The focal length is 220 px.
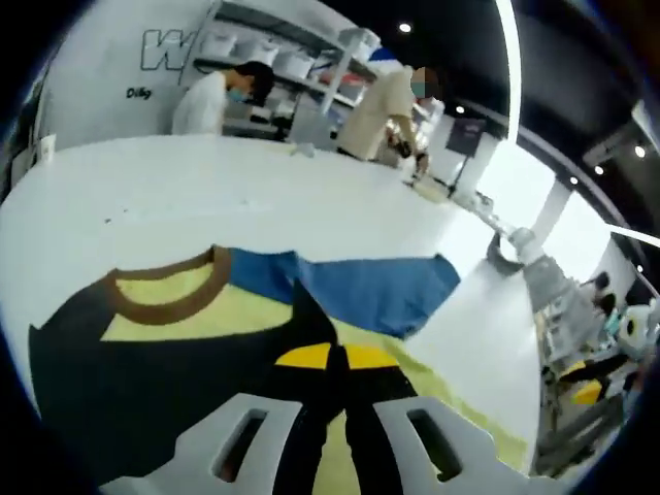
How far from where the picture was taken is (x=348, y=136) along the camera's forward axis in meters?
1.365

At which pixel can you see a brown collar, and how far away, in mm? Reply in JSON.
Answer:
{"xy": [170, 294], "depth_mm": 156}

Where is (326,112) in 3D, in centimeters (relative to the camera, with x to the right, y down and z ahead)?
(-10.4, -157.2, 218.1)

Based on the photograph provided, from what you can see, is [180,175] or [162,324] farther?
[180,175]

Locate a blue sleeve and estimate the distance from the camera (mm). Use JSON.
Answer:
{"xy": [361, 289], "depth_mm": 270}

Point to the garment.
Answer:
(155, 361)

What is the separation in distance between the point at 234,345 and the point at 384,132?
156.0 centimetres

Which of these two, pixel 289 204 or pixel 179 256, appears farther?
pixel 289 204

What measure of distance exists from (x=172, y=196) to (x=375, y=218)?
1.450 feet

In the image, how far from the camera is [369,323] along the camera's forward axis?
0.224 meters

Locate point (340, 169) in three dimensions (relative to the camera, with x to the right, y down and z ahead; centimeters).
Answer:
(2.3, -33.7, 88.9)

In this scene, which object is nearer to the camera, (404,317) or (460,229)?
(404,317)

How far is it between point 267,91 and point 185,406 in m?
1.315

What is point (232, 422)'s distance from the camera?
0.147ft

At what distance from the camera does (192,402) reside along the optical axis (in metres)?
0.095

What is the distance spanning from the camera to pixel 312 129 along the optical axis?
84.47 inches

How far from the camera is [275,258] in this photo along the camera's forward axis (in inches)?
9.65

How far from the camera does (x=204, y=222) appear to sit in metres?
0.269

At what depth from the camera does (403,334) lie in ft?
0.754

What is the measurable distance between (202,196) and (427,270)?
16.79 inches
